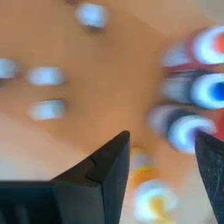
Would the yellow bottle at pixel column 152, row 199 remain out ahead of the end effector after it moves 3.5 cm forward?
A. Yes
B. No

B. No

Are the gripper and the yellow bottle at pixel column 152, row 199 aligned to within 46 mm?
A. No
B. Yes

A. No

